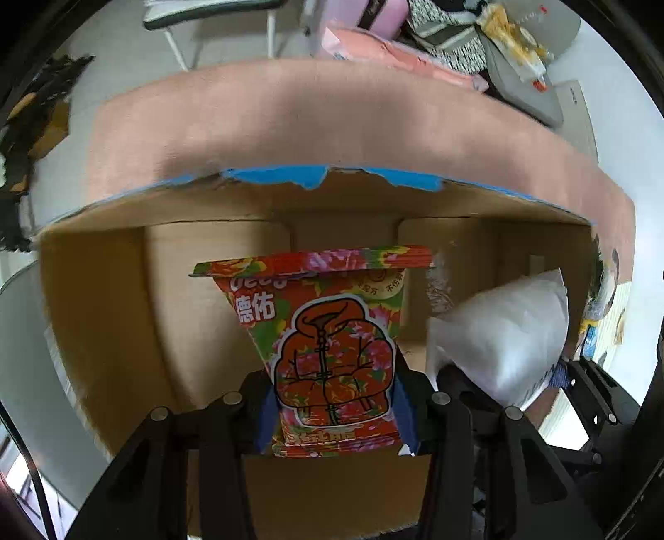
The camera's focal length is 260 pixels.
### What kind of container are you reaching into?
I'm reaching into an open brown cardboard box.

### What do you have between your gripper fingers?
A red floral soft pack

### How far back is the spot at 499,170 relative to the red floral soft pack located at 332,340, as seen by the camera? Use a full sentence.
Compared with the red floral soft pack located at 332,340, the spot at 499,170 is farther from the lens by 116 millimetres.

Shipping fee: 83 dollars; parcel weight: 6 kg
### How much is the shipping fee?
83 dollars

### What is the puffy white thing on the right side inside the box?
It looks like a plump white plastic pouch or package.

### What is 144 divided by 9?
16

